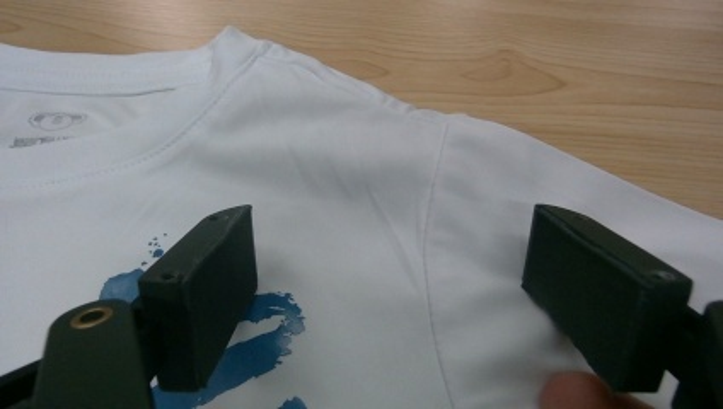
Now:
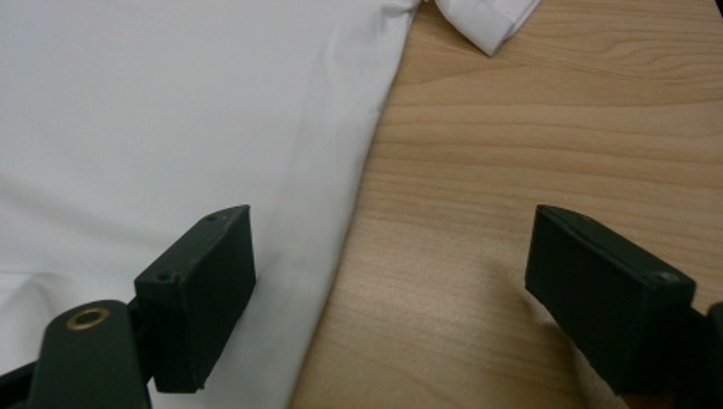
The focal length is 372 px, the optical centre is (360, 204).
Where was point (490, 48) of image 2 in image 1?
out of view
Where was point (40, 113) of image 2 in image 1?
out of view
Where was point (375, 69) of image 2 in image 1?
out of view
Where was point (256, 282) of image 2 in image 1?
moved
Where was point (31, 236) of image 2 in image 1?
out of view
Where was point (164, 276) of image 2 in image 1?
on the gripper
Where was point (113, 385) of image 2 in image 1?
on the gripper
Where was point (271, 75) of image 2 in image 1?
out of view
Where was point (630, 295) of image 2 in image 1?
on the gripper
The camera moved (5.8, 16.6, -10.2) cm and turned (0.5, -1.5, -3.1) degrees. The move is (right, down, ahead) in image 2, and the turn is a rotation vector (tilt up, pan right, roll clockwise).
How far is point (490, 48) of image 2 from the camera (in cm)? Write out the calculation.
Same point in image 1: out of view, so can't triangulate
Estimated depth ≈ 15.7 cm
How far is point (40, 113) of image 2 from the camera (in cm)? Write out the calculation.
Same point in image 1: out of view, so can't triangulate
Estimated depth ≈ 14.3 cm
